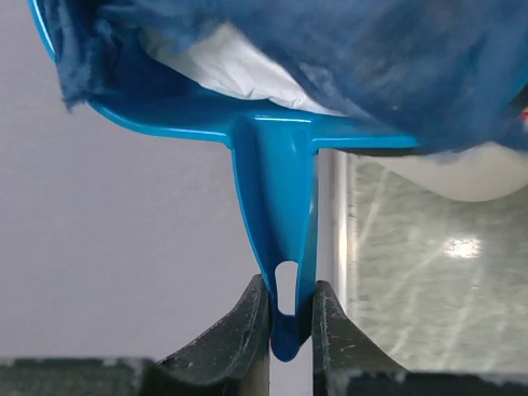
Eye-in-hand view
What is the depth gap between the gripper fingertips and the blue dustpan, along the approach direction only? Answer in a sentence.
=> The axial distance from the jaws to the blue dustpan is 0.006 m.
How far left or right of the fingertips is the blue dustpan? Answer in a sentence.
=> Laterally, the blue dustpan lies away from the gripper tips by 0.004 m left.
